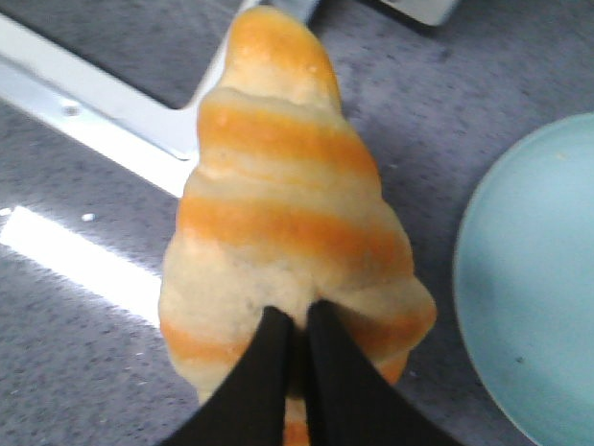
proximity winner point column 16, row 303 vs point column 312, row 208: Point column 312, row 208
depth reading for point column 501, row 263: 29.0 cm
range point column 481, row 34 to point column 312, row 208: 25.5 cm
point column 344, row 392 depth (from camera): 7.6 cm
straight-line distance point column 344, row 392 to point column 501, row 263: 24.4 cm
point column 375, row 157 depth value: 29.9 cm
